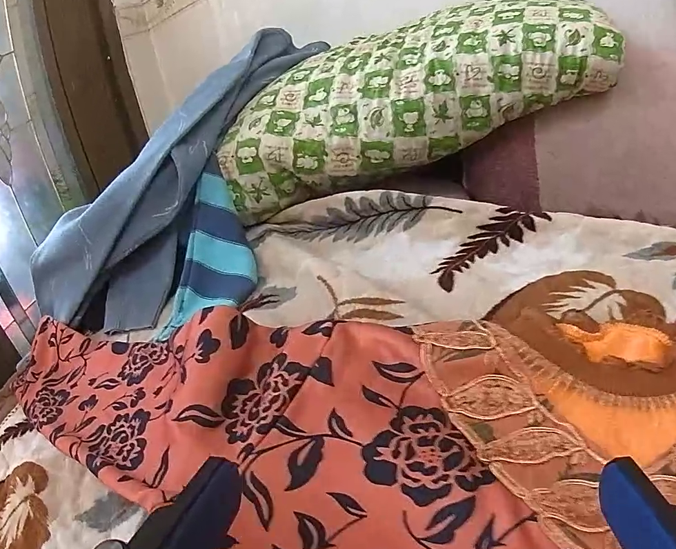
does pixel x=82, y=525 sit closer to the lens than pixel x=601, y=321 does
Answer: Yes.
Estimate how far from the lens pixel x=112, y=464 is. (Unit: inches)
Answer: About 10.2 in.
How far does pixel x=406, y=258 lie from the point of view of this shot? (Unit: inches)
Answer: About 16.6 in.
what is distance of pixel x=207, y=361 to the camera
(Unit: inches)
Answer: About 11.6 in.
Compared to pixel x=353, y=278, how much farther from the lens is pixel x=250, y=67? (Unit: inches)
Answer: About 7.1 in.
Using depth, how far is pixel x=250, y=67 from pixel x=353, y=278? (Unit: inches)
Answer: About 15.3 in.
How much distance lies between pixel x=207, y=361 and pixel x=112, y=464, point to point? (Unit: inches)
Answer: About 4.3 in.
